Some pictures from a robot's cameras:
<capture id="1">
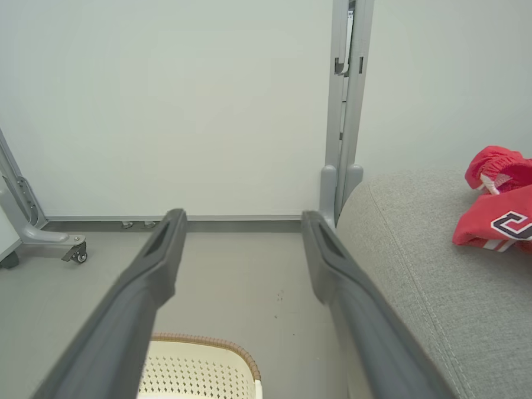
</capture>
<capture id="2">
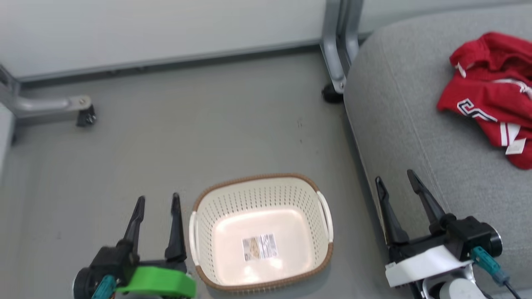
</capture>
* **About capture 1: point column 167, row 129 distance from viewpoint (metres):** 0.759
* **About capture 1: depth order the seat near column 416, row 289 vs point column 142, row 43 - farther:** point column 142, row 43
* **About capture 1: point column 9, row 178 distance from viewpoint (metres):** 0.801
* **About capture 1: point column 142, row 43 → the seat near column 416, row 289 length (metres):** 0.728
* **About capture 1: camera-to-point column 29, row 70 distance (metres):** 0.682
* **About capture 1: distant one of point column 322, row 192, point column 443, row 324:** point column 322, row 192
